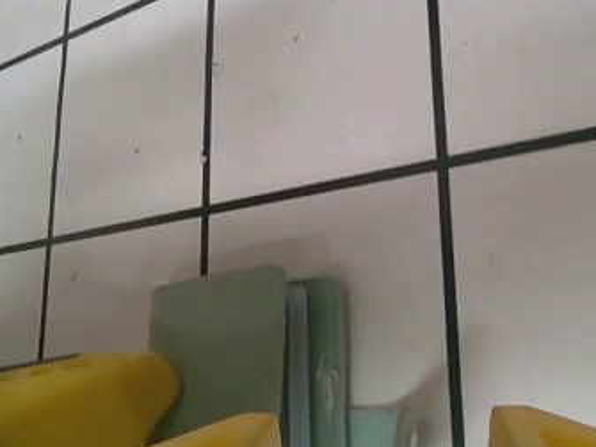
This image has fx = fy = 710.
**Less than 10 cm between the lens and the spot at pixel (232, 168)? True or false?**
false

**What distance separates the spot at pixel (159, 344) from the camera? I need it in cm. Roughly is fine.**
The depth is 25 cm.

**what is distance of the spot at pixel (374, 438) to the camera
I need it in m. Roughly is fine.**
Maybe 0.21 m.

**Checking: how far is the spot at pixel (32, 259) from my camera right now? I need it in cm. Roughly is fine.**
The camera is 34 cm from the spot at pixel (32, 259).

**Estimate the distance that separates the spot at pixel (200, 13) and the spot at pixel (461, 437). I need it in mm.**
Roughly 193 mm in a straight line.

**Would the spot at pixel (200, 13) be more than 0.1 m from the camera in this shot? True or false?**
true

